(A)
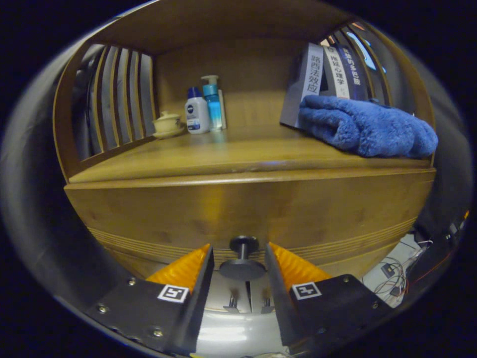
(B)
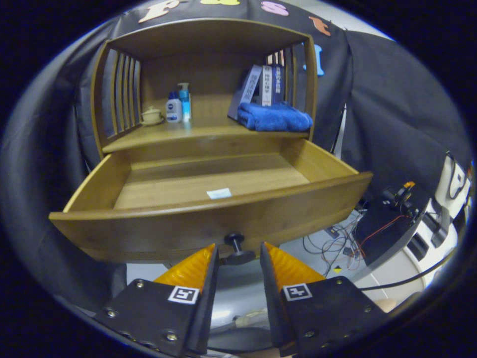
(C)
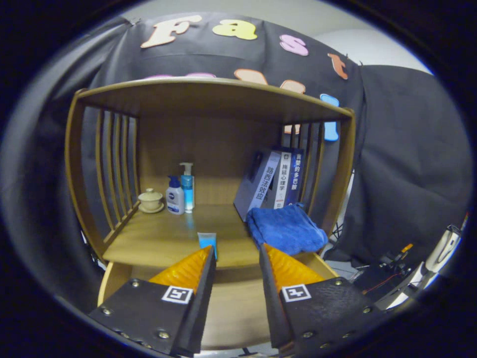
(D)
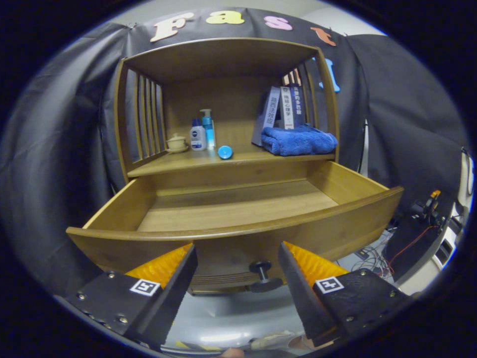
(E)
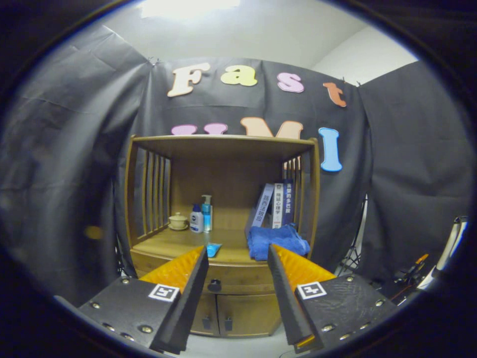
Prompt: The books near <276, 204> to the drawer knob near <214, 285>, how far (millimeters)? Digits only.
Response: 380

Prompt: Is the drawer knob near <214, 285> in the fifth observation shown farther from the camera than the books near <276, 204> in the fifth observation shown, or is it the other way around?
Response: books

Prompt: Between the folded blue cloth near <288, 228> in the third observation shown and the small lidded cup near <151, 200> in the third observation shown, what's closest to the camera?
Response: folded blue cloth

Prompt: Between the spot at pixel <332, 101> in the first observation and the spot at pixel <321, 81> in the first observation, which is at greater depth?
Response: spot at pixel <321, 81> in the first observation

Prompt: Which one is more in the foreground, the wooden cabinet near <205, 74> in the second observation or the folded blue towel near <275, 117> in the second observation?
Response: folded blue towel

